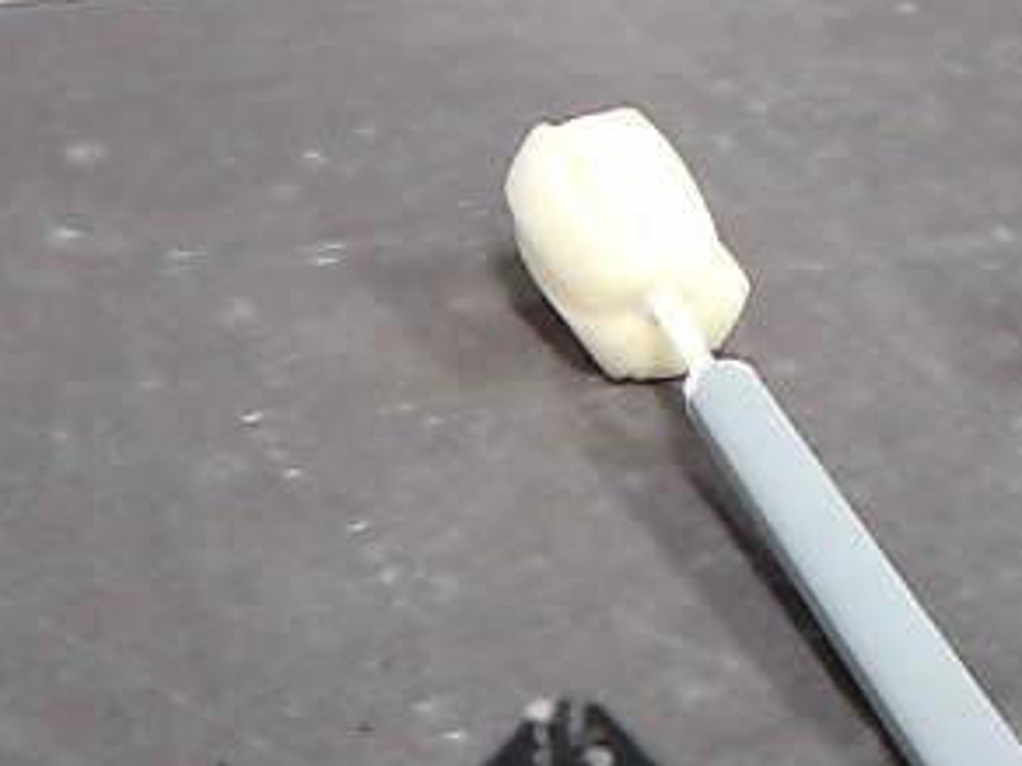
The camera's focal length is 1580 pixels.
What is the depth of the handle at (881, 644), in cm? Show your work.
Real size ≈ 1.9 cm
Edge pixels: (848, 666), (927, 614)
Size in the image = √((927 - 848)² + (666 - 614)²) = 95 px
Distance from the camera = focal length × real size / size in the image = 1580 × 1.9 / 95 = 31.6 cm
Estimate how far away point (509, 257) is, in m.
0.512
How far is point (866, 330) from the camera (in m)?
0.474
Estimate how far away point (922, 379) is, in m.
0.449
